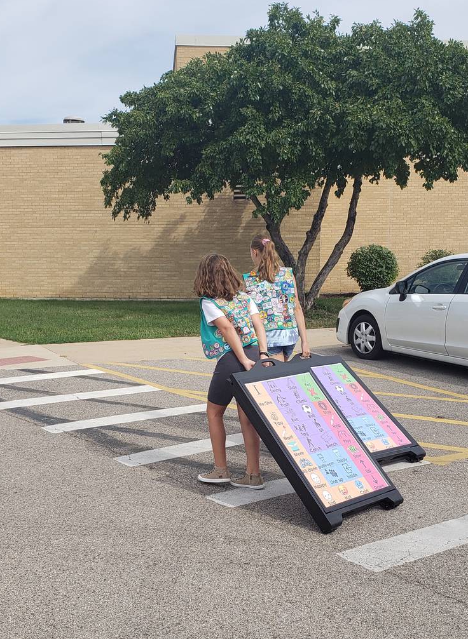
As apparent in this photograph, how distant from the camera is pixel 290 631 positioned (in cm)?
342

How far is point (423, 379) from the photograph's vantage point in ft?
32.5

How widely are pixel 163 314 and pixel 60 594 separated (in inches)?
538

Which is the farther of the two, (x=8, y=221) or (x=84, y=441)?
(x=8, y=221)

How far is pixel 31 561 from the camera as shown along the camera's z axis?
4.21m

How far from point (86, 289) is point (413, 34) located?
11.9 metres

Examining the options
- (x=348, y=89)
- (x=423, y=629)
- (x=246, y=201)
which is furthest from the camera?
(x=246, y=201)

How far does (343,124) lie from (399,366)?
6.17 m

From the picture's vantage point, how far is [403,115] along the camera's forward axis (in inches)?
575

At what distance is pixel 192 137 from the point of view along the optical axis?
16051 mm

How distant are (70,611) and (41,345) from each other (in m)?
9.65

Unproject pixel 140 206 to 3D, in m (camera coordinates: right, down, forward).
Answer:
(-2.27, -2.75, 17.45)

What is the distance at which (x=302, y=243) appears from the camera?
22.0m

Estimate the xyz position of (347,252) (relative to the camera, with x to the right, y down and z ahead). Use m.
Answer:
(3.58, -2.12, 22.80)

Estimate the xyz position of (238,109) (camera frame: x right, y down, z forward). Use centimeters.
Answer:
(9, -449, 1539)

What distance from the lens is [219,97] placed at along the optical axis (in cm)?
1541

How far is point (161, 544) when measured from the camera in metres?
4.46

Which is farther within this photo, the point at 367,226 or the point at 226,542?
the point at 367,226

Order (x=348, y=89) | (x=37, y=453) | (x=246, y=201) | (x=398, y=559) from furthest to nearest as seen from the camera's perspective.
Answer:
(x=246, y=201) → (x=348, y=89) → (x=37, y=453) → (x=398, y=559)

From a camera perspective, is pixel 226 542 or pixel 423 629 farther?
pixel 226 542

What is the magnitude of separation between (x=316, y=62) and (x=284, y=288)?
10.6 m

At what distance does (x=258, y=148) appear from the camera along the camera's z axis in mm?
14806

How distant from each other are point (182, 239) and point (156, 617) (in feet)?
61.7
